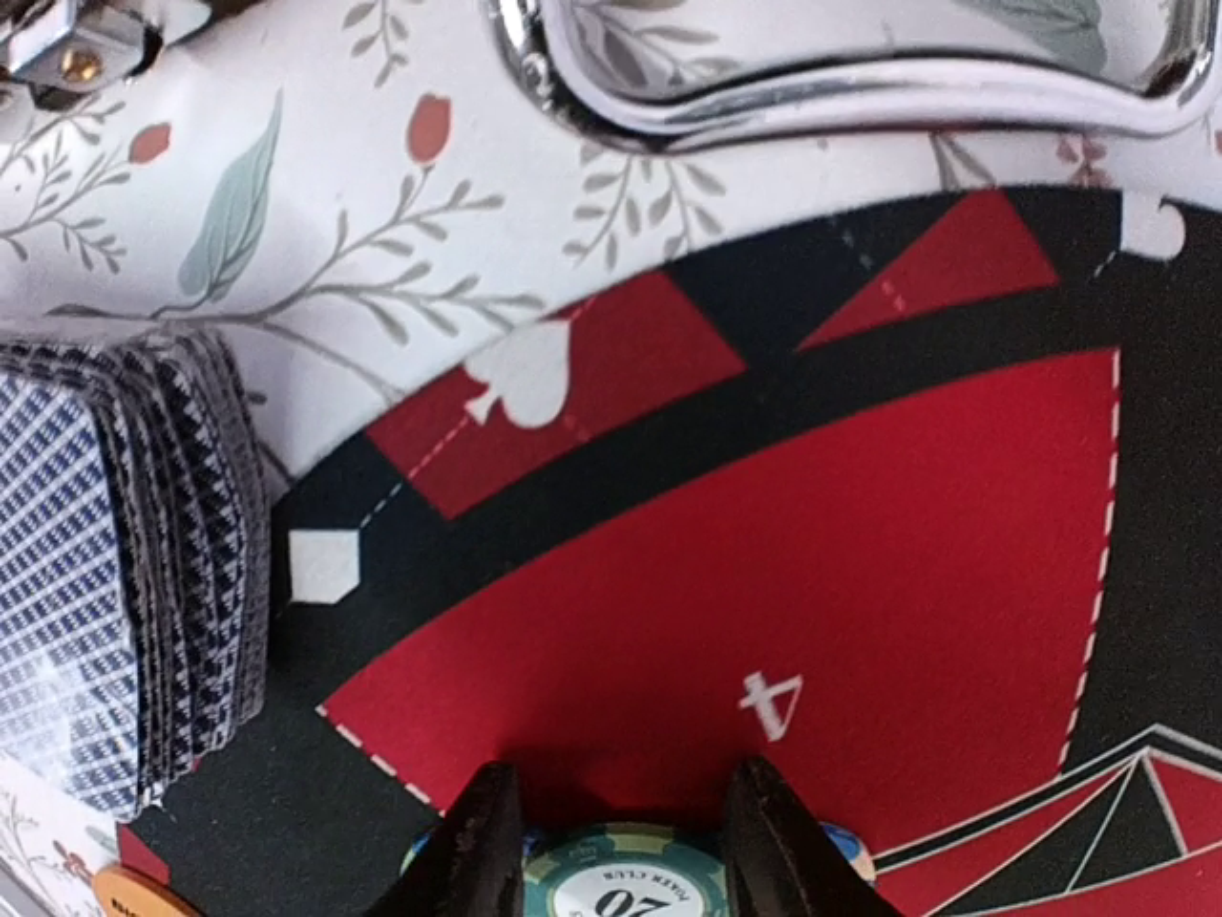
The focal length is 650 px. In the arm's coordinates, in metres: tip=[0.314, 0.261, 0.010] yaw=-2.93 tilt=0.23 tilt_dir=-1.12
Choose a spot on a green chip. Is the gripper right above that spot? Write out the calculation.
Green chip: at (608, 870)
Going straight down, the gripper lands at: (623, 786)
Error right in the image: about -0.002 m
Error up in the image: about -0.010 m
Image right, in the arm's axes = (cos(yaw), sin(yaw)) = (cos(-2.93), sin(-2.93)) = (-0.978, -0.210)
Image up, in the arm's axes = (-sin(yaw), cos(yaw)) = (0.210, -0.978)
Move = error right * image right + error up * image up = -0.002 * (-0.978, -0.210) + (-0.010) * (0.210, -0.978) = (0.000, 0.010) m
New position = tip + move = (0.314, 0.261) + (0.000, 0.010) = (0.314, 0.271) m
Length of the move = sqrt(0.000^2 + 0.010^2) = 0.010 m
Lined up (within 0.02 m)? 0.010 < 0.02, so yes
